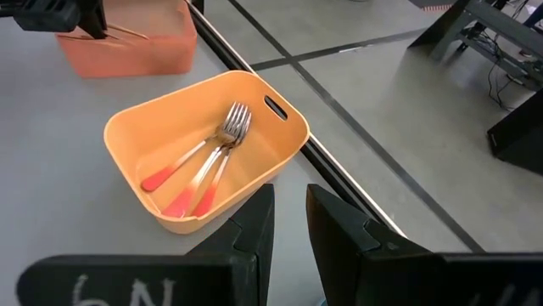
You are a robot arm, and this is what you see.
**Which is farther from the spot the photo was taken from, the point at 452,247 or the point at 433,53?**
The point at 433,53.

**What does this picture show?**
A black gripper is held above a grey surface where an orange bin holds a few forks with reddish-pink handles.

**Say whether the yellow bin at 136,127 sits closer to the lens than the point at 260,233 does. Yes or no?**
No.

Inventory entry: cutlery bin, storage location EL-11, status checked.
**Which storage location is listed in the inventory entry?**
The listed storage location is EL-11.

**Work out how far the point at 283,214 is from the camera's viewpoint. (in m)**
Approximately 0.350 meters.

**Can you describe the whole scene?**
A light orange bin with a slot in its rim sits on a grey surface, holding forks with metal tines and reddish-pink handles. A second, pinkish-orange container with thin sticks in it is near the top left, beside a black object, and black gripper fingers show at the bottom. Beyond the edge of the surface is a pale floor with dark lines, with dark equipment and cables to the right.

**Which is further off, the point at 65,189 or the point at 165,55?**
The point at 165,55.

